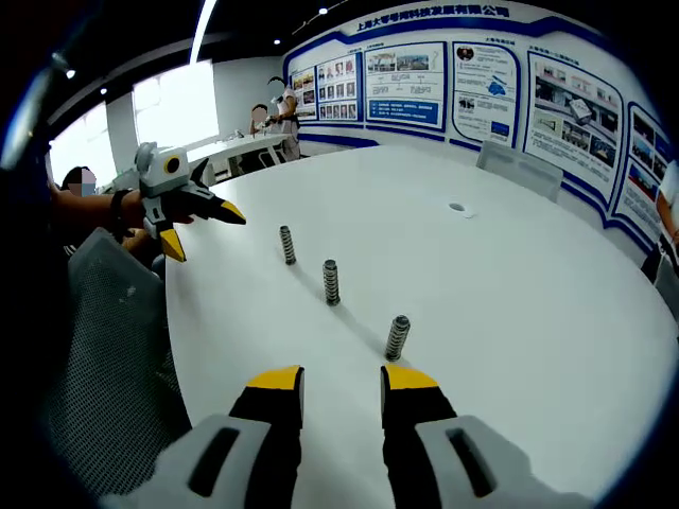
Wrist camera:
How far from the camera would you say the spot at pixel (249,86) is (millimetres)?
3168
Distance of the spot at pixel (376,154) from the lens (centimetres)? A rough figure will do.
93
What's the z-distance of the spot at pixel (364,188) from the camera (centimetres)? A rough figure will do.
56
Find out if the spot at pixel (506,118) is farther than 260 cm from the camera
no
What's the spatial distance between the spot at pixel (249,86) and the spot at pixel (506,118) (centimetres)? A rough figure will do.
444
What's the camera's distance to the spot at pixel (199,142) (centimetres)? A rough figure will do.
317
